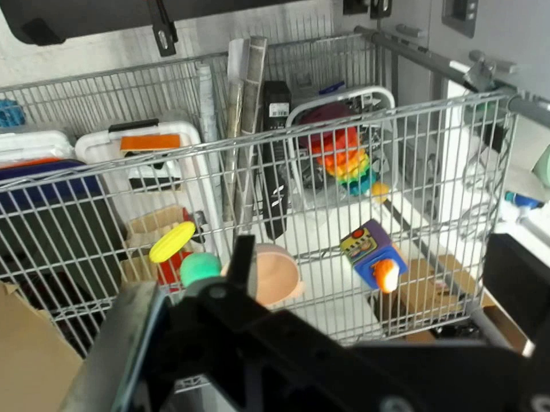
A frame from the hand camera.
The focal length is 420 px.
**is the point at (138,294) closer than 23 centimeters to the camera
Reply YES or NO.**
YES

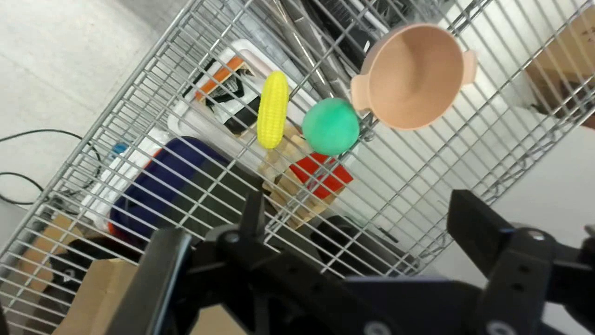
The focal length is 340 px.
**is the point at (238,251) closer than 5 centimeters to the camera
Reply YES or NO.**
NO

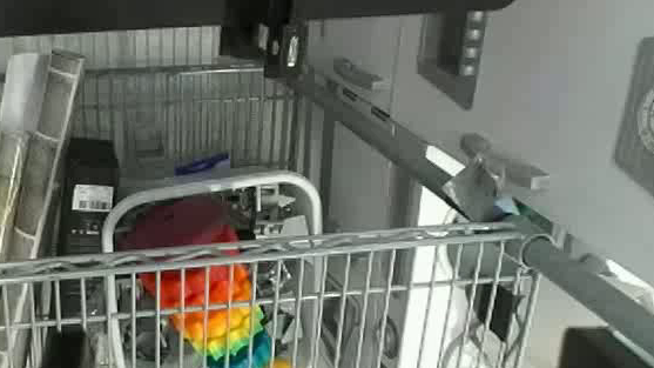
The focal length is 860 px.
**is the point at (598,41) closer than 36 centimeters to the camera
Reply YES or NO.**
NO

